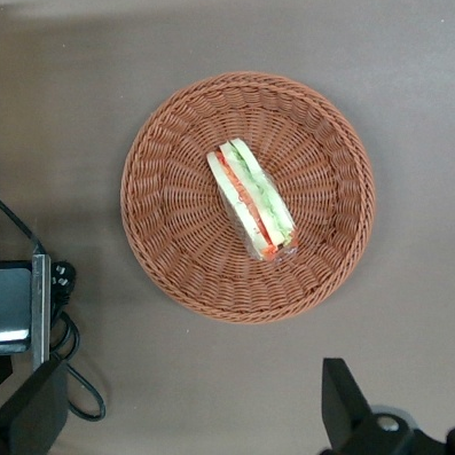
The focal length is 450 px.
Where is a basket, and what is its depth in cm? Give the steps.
Pixel: (186, 243)
Endpoints: (120, 197), (374, 197)
Apparent span = 374 - 120 = 254 px
True span ≈ 29.3 cm
Distance = focal length * true span / apparent span = 450 * 29.3 / 254 = 51.9 cm
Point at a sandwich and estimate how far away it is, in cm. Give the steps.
Pixel: (251, 197)
Endpoints: (230, 211), (276, 188)
Apparent span = sqrt((276 - 230)^2 + (211 - 188)^2) = 51 px
True span ≈ 5.7 cm
Distance = focal length * true span / apparent span = 450 * 5.7 / 51 = 50.3 cm
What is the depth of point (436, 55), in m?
0.533
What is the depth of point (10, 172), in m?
0.573
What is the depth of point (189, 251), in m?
0.562
